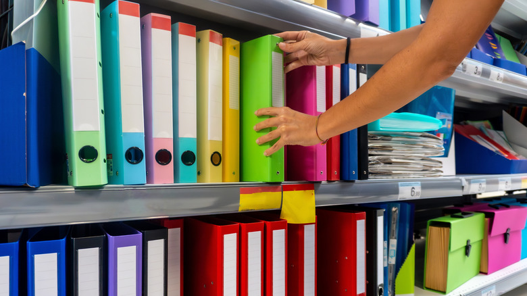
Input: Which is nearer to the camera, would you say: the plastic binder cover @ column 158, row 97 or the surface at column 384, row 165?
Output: The plastic binder cover @ column 158, row 97, it seems.
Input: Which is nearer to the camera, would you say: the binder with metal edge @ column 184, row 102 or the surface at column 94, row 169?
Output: The surface at column 94, row 169, it seems.
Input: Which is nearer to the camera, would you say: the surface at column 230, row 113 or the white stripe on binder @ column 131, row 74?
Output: The white stripe on binder @ column 131, row 74, it seems.
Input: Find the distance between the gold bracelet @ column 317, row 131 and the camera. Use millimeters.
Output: Depth: 952 mm.
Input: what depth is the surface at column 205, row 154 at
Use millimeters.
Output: Looks like 941 mm.
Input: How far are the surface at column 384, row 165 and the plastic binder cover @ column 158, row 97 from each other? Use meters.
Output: Around 0.714 m, point to point.
